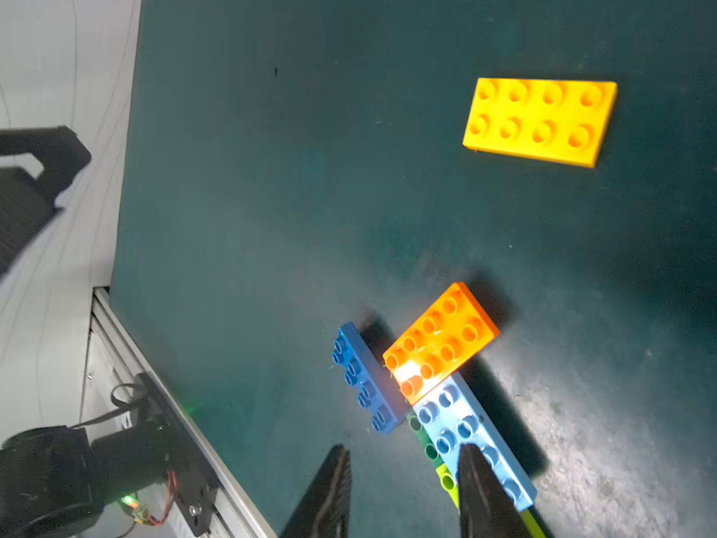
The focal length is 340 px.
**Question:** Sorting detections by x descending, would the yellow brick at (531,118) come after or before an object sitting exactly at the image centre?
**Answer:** Before.

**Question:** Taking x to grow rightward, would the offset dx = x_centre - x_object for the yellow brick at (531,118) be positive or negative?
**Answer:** Negative.

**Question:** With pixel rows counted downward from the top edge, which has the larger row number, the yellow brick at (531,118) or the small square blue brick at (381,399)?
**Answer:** The small square blue brick.

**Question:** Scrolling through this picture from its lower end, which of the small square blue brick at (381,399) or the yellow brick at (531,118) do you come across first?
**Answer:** The small square blue brick.

